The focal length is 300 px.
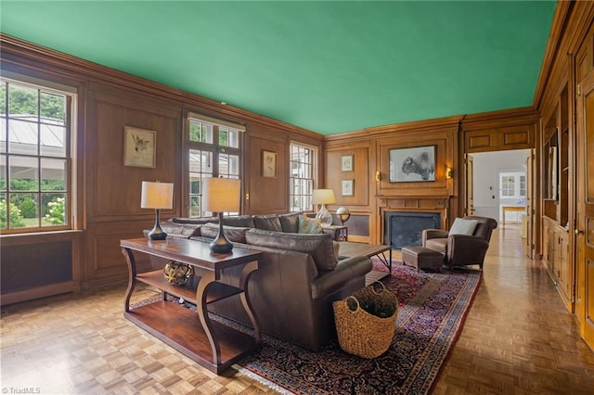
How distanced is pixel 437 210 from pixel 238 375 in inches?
212

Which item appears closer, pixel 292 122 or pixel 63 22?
pixel 63 22

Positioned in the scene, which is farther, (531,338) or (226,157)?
(226,157)

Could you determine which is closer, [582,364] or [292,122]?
[582,364]

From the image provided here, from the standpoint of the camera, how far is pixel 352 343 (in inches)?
82.4

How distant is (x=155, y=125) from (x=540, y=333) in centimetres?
491

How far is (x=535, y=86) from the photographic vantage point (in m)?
4.22

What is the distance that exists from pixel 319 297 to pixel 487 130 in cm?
541

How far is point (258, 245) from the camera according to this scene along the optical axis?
2.37 m

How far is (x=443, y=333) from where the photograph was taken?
246 cm

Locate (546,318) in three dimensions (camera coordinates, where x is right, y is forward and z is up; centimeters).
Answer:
(230, 276, -112)

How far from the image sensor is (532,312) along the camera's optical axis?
2.88 meters

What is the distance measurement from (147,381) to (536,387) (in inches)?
92.6

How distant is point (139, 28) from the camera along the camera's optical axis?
109 inches

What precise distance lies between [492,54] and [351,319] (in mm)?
3222

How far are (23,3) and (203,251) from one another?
8.28ft

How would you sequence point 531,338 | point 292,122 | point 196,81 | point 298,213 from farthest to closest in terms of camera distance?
point 292,122
point 298,213
point 196,81
point 531,338

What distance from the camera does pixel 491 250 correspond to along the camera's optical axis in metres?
6.11

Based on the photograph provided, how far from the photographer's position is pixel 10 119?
3154 millimetres

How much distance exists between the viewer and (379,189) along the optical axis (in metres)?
6.81

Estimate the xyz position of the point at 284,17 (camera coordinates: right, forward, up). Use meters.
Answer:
(-0.11, 2.62, 1.58)

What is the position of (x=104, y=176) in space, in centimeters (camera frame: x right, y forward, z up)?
(-241, 374, 26)

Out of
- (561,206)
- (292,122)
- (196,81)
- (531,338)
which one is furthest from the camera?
(292,122)
